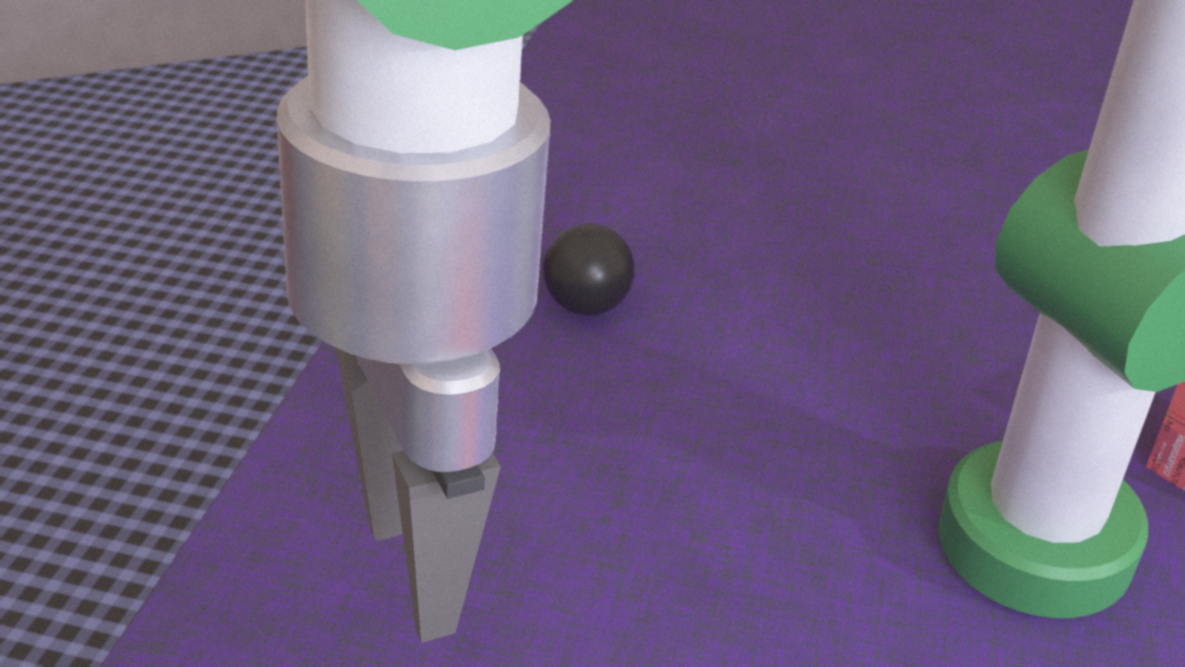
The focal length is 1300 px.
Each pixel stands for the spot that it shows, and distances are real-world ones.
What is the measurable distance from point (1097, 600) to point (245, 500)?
0.43 metres

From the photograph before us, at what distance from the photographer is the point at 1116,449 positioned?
23.16 inches

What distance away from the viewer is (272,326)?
199.9 centimetres

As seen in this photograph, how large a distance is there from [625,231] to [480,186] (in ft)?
1.82

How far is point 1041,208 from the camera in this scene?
55.2cm

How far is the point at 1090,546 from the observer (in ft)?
2.04

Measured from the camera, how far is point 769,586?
0.65m

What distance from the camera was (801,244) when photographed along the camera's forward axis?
0.88 meters

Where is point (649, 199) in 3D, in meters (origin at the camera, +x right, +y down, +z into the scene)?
(0.040, -0.094, 0.919)

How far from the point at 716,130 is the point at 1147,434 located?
40.1cm

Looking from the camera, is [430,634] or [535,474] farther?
[535,474]

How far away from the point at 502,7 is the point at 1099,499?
42.6 cm

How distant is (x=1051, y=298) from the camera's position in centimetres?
55.2

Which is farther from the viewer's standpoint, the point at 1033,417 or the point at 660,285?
the point at 660,285

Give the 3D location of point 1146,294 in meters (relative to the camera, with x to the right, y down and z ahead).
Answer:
(0.217, -0.015, 0.509)

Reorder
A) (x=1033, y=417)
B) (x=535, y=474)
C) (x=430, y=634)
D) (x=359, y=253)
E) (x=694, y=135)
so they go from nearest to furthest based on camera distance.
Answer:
(x=359, y=253) < (x=430, y=634) < (x=1033, y=417) < (x=535, y=474) < (x=694, y=135)

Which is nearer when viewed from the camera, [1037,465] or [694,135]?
[1037,465]

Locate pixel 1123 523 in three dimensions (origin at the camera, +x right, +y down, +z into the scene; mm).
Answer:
(258, 93, 634)

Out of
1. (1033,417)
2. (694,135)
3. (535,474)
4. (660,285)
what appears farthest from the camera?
(694,135)

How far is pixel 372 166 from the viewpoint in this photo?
328mm

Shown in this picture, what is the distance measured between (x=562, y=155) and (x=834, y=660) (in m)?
0.47

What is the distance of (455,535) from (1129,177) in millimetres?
298

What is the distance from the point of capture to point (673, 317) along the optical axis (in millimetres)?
814
